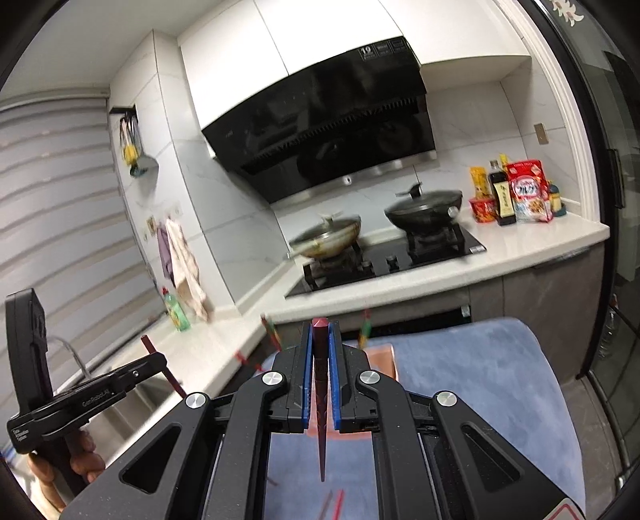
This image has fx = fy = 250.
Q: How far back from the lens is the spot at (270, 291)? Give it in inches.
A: The spot at (270, 291) sits about 43.5 inches away.
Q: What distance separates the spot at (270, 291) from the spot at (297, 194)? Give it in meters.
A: Close to 0.504 meters.
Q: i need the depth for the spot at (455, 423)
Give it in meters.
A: Approximately 0.052 meters.
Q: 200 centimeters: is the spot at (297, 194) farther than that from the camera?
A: no
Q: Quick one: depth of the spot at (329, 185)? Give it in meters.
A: Close to 1.167 meters.
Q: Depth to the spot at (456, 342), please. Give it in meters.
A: I'd say 0.477 meters.
